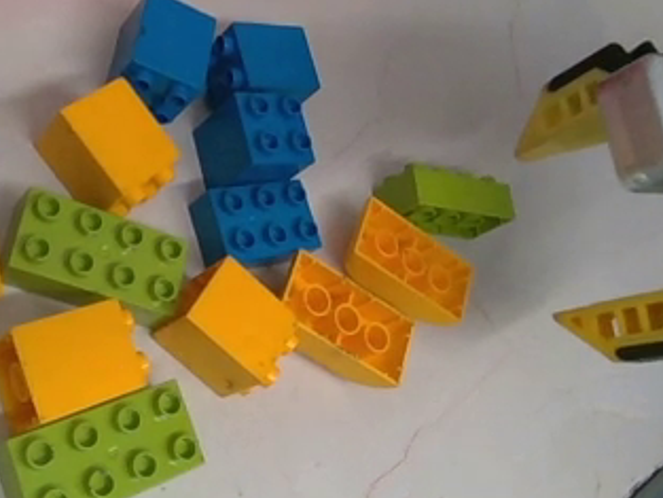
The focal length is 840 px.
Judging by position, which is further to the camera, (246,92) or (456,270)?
(456,270)

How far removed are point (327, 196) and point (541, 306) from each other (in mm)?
143

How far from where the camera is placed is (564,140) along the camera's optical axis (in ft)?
1.251

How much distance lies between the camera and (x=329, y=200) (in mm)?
393

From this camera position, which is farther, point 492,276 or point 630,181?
point 492,276

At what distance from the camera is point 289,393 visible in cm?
34.7

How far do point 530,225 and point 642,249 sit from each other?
10.4 cm

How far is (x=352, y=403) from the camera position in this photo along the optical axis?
364 millimetres

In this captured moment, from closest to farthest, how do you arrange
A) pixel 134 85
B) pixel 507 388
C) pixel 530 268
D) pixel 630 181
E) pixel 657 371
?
pixel 630 181 → pixel 134 85 → pixel 507 388 → pixel 530 268 → pixel 657 371

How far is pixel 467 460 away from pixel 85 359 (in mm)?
198

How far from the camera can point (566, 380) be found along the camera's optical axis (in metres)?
0.451

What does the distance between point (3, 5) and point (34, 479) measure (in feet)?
0.614

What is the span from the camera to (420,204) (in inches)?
15.10

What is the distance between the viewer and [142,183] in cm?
30.1

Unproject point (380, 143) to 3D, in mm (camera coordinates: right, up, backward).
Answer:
(24, 54, -426)

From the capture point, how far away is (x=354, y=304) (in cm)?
36.2

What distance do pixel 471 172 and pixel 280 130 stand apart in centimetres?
15.5

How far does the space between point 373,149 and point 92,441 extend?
0.213 meters

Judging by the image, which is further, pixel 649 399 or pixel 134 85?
pixel 649 399

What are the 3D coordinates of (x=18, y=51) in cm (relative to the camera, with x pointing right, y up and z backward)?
(-12.5, 7.9, -32.1)

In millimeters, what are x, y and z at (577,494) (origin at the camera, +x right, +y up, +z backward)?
(121, -121, -429)

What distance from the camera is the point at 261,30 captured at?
358 millimetres

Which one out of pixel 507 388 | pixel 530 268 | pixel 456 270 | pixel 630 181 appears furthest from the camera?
pixel 530 268
